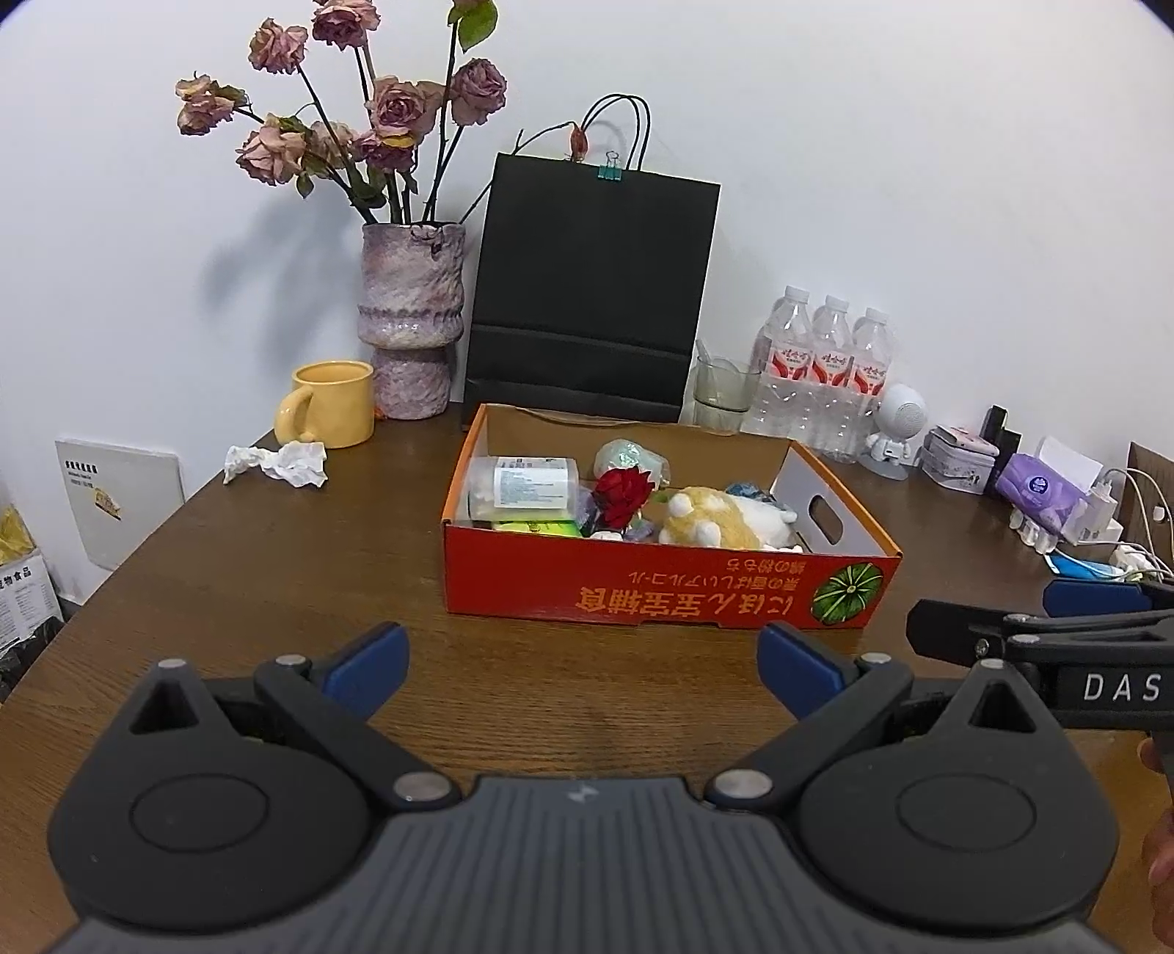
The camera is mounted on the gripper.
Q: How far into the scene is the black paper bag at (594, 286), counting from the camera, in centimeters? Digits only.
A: 58.1
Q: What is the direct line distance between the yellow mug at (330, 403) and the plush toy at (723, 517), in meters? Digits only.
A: 0.412
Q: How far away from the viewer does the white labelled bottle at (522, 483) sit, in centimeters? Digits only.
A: 41.3
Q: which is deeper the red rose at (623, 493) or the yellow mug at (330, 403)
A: yellow mug
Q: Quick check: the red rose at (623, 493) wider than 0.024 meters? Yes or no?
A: yes
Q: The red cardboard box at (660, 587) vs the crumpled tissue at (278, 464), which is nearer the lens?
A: red cardboard box
